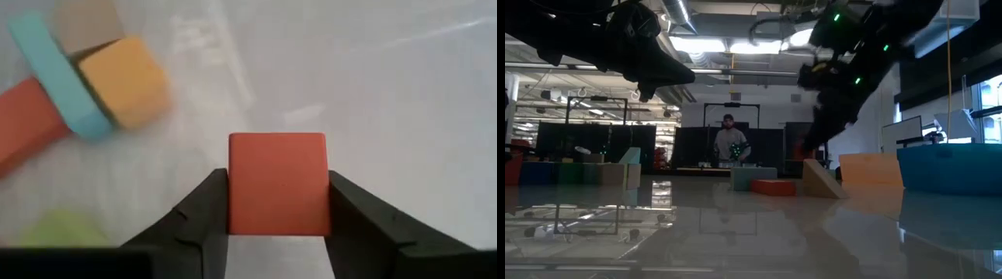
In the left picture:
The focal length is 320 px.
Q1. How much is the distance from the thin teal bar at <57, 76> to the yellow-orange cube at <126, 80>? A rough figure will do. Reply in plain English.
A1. 32 millimeters or so.

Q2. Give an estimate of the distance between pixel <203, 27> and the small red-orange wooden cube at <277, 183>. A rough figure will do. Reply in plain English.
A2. About 135 millimeters, straight-line.

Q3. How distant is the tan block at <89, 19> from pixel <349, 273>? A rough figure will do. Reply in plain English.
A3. Best guess: 155 millimeters.

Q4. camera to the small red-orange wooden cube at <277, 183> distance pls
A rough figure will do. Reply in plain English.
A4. Depth: 92 millimeters.

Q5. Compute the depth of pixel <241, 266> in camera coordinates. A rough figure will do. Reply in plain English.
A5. About 159 millimeters.

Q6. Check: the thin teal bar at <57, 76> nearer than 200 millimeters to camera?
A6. Yes

